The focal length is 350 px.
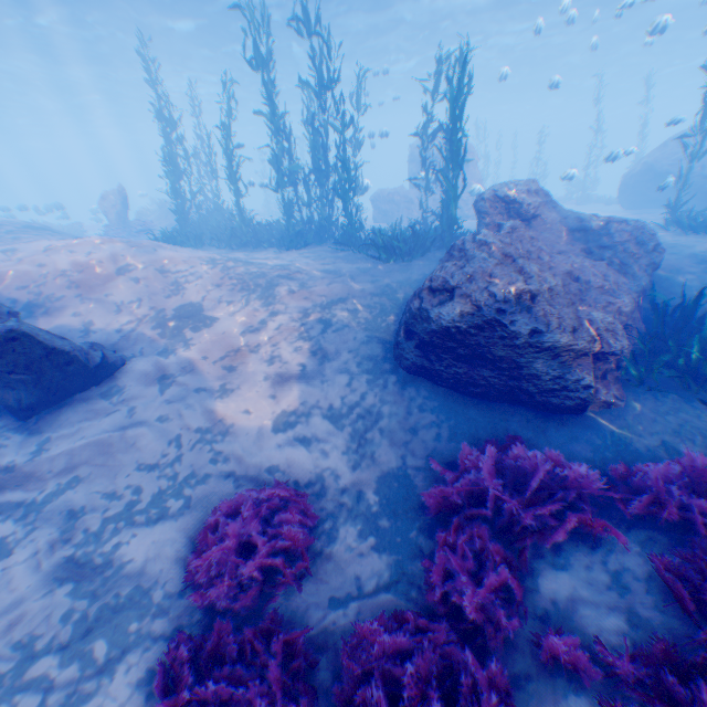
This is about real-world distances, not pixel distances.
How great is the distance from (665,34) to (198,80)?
1643 inches

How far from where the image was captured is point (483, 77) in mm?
38781

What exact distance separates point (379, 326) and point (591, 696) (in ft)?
18.5

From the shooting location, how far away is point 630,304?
6.35 meters

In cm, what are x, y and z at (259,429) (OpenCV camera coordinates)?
(-146, 117, 547)

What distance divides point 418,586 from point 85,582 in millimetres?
3609

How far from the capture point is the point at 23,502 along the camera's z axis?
4.50m

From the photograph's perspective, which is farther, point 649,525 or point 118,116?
point 118,116

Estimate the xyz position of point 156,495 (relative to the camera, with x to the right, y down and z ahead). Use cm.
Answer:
(-260, 187, 466)

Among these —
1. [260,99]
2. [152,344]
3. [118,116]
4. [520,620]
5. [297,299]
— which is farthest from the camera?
[118,116]

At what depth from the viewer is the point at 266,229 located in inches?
591

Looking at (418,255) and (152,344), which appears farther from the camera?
(418,255)

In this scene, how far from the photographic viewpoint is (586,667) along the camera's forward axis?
2947mm

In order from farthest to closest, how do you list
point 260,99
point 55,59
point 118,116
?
point 118,116 > point 260,99 > point 55,59

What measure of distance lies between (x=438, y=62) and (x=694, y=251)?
8.97m

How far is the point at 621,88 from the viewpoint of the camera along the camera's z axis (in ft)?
154

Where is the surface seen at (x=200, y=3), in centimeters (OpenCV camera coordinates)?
(-920, -2102, 2125)

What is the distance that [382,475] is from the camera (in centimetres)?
504

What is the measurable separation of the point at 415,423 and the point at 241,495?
276 centimetres

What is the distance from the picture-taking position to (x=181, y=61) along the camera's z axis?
2945cm

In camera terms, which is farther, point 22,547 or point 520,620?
point 22,547

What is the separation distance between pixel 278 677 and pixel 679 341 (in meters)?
7.65

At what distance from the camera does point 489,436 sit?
16.2 feet
